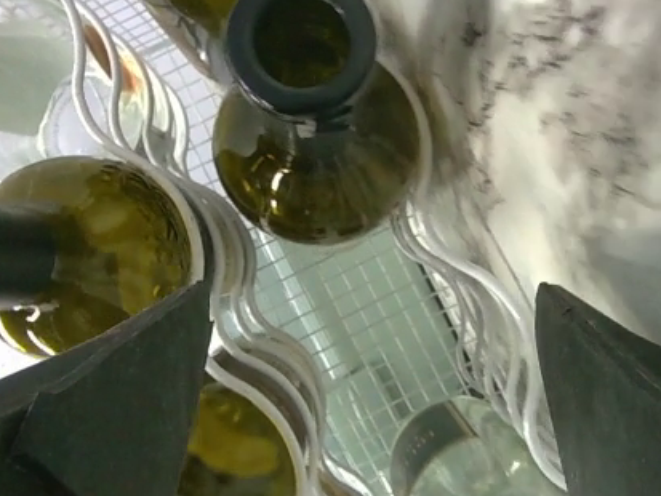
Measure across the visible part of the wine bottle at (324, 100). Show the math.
True size ≈ 6.6 cm
Opposite edges: (215, 151), (389, 70)
Apparent size = √((389 − 215)² + (151 − 70)²) = 192 px
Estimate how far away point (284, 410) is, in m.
0.246
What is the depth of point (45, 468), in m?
0.077
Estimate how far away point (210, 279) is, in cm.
25.4
